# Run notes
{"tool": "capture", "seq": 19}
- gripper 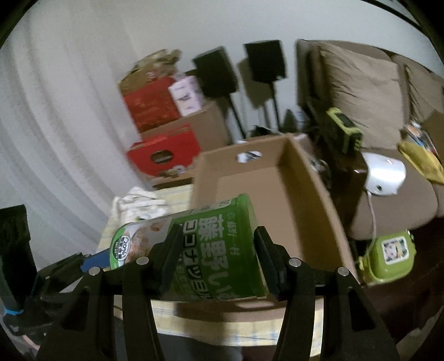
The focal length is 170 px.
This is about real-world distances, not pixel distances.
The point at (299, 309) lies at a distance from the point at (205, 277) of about 7 centimeters.
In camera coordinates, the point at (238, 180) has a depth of 44 centimeters.
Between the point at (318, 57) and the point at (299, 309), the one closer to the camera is the point at (299, 309).
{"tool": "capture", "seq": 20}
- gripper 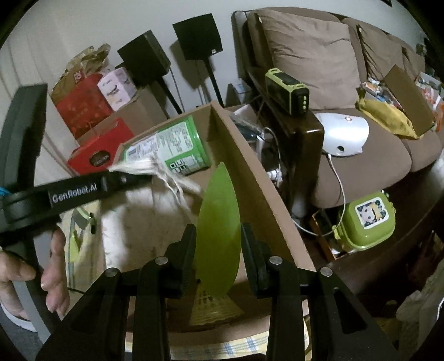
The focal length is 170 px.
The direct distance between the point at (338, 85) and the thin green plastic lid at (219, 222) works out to 84 centimeters.
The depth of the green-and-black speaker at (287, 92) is 34 centimeters.
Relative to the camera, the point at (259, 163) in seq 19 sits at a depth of 43 centimeters.
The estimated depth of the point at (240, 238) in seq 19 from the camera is 11 centimeters.
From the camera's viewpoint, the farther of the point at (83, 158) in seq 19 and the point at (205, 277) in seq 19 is the point at (83, 158) in seq 19.
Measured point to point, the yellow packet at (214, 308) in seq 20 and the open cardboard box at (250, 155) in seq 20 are 18 centimeters apart.
